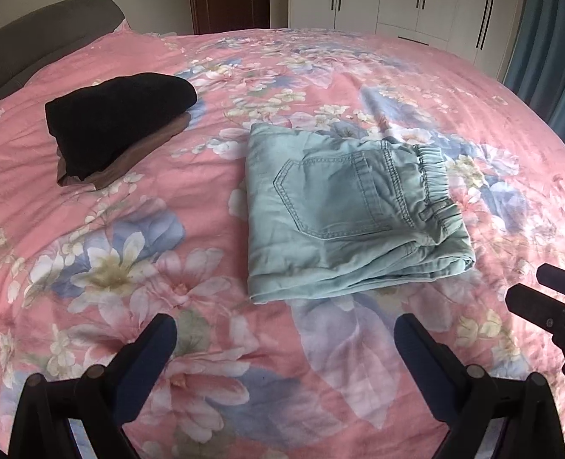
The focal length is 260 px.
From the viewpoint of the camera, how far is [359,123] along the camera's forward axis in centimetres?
39.8

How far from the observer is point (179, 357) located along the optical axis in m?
0.188

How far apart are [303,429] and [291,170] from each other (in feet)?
0.804

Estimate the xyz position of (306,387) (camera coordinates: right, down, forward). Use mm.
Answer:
(18, 122, 175)

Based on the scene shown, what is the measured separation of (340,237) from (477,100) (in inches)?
26.23

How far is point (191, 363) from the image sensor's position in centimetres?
18.5

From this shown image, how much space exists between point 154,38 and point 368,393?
1390mm

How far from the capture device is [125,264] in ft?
0.815

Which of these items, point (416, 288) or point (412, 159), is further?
point (412, 159)

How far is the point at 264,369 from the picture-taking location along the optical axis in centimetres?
18.5

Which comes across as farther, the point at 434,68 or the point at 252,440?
the point at 434,68

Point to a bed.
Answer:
(74, 218)

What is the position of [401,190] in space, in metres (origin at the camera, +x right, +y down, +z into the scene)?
(0.128, -0.043, 0.259)

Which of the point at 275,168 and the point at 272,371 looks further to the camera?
the point at 275,168

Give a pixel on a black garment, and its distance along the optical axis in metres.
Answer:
(117, 121), 0.321 metres

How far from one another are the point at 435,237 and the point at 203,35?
1.481 metres

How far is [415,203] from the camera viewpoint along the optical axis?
25.6 cm

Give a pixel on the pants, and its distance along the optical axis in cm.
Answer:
(347, 215), 25.9 cm

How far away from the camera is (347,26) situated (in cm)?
174.7

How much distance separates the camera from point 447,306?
21.0cm
